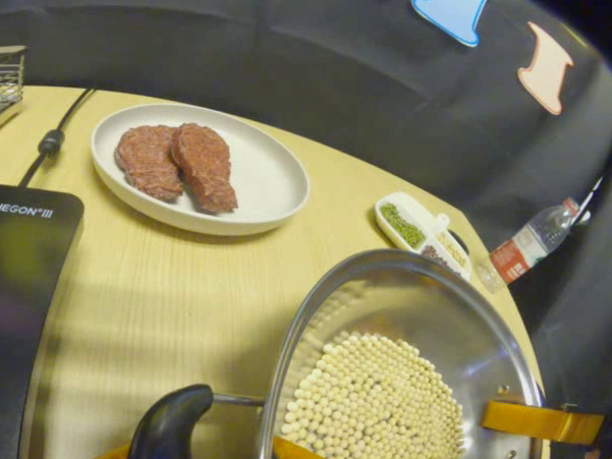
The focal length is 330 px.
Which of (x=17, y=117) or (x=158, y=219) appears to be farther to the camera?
(x=17, y=117)

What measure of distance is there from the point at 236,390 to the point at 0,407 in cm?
13.2

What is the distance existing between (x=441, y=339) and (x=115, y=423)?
0.848 feet

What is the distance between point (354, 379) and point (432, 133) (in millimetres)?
586

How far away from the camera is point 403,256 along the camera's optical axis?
223 mm

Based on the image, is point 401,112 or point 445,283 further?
point 401,112

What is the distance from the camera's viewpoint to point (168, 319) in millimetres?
177

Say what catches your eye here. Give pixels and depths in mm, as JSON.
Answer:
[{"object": "table", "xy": [159, 303], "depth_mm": 181}, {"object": "soybeans", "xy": [379, 413], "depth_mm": 191}]

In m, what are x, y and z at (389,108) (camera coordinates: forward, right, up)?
(0.564, 0.170, 0.260)

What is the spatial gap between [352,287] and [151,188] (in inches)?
6.57

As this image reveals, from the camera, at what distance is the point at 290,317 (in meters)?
0.231

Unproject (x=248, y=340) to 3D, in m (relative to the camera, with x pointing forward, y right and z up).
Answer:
(0.196, -0.035, -0.081)

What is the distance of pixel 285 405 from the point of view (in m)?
0.157

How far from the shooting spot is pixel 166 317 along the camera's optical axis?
0.177 meters

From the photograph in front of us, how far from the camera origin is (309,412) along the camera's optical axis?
0.541ft

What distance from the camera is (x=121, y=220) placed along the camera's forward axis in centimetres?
21.6

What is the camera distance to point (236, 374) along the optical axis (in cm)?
17.3

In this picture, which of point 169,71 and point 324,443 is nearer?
point 324,443
